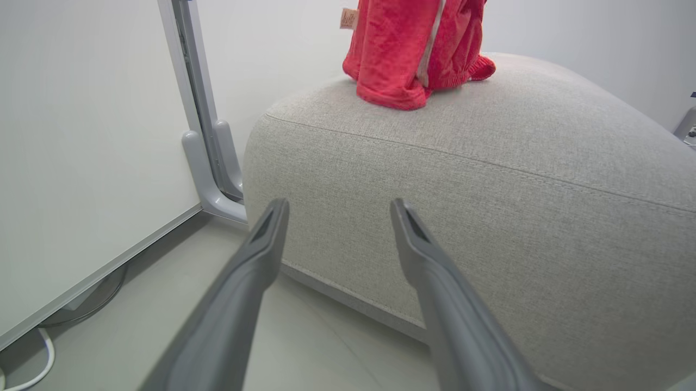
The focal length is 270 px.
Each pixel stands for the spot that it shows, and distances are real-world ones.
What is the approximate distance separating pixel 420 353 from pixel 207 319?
0.458 metres

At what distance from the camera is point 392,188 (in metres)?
0.274

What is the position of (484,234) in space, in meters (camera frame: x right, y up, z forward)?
(0.125, -0.044, 0.245)

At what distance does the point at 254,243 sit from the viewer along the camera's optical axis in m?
0.085

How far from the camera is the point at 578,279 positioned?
0.218m

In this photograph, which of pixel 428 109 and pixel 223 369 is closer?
pixel 223 369

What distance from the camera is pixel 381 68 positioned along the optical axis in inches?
12.35

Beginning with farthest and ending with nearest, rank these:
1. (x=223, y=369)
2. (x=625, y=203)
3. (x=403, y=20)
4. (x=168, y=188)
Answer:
(x=168, y=188) > (x=403, y=20) > (x=625, y=203) > (x=223, y=369)

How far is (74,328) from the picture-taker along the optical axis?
0.420m

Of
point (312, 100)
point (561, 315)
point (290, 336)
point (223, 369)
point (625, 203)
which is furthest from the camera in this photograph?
point (290, 336)

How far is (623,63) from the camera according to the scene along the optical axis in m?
0.868

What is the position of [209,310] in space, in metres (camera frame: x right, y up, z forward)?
(-0.033, -0.030, 0.063)

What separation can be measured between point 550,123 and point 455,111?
9.2 cm

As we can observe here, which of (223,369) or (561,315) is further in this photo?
(561,315)

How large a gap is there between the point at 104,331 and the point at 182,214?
0.794 ft

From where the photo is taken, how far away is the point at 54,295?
0.384 metres

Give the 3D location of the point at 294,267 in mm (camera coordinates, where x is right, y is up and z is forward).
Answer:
(-83, -124, 409)

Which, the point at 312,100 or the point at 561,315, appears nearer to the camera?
the point at 561,315

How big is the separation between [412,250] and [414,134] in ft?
0.713

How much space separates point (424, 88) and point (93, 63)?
1.524 ft

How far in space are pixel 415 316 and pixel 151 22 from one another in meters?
0.602

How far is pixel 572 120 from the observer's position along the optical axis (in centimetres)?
27.0

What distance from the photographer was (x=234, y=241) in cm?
61.4
